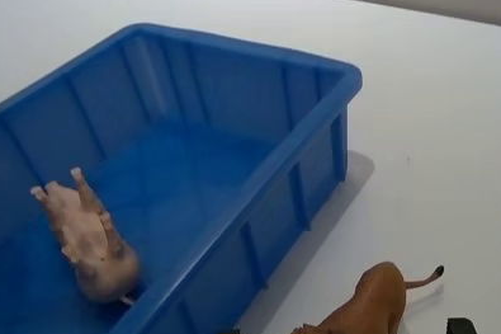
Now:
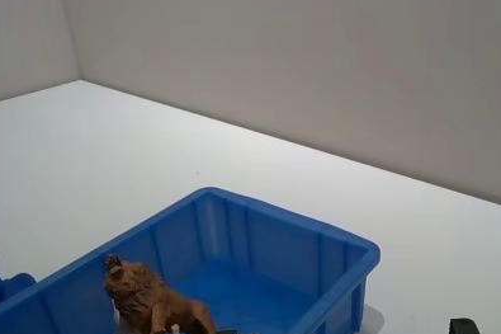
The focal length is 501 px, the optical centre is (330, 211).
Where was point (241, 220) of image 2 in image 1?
[185, 61]
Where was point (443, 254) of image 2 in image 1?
[437, 87]
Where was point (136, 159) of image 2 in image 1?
[59, 18]
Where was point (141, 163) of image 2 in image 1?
[66, 22]
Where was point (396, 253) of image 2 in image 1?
[381, 91]
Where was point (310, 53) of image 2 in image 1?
out of view
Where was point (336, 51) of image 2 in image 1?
out of view
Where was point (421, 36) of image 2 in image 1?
out of view
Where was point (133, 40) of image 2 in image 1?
out of view
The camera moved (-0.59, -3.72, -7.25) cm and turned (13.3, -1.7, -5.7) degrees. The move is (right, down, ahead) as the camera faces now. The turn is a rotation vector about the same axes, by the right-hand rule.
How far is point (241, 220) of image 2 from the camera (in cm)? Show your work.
Match in image 1: (185, 61)
Lens distortion: small
With the camera's turn undone = (185, 61) rotated by (-13.3, 1.7, 5.7) degrees = (216, 170)
Disparity in y = 170 - 220 = -50 px
Pixels from centre = 170 - 211 = -41 px
Depth = (focal length * move down - pixels from centre * move ahead) / disparity = (501 * (-3.72) - (-41) * (-7.25)) / (-50) = (-1863.72 - 297.25) / (-50) = -2160.97 / (-50) = 43.2 cm
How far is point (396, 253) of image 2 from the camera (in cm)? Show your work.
Match in image 1: (381, 91)
Lens distortion: small
With the camera's turn undone = (381, 91) rotated by (-13.3, 1.7, 5.7) degrees = (400, 215)
Disparity in y = 215 - 253 = -38 px
Pixels from centre = 215 - 211 = 4 px
Depth = (focal length * move down - pixels from centre * move ahead) / disparity = (501 * (-3.72) - 4 * (-7.25)) / (-38) = (-1863.72 - (-29)) / (-38) = -1834.72 / (-38) = 48.3 cm
